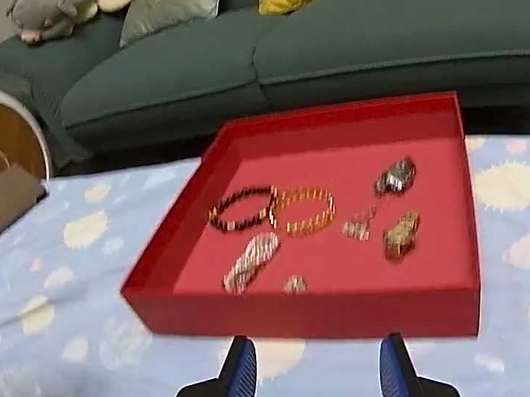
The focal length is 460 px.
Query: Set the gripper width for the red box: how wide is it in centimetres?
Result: 25.4 cm
